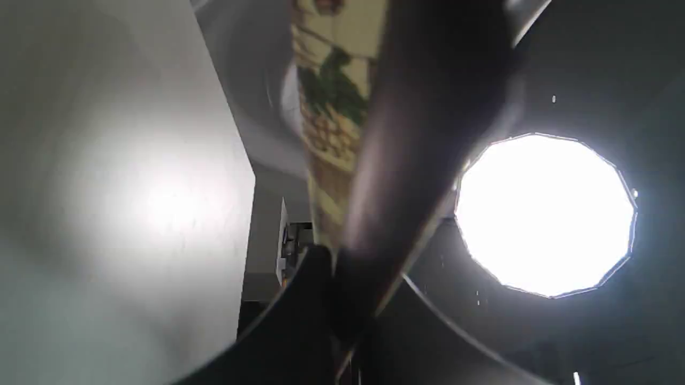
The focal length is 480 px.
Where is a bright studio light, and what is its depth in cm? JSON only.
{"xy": [546, 210], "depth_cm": 261.3}
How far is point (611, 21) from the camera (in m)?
3.221
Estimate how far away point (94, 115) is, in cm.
27.9
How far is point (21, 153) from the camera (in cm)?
21.5
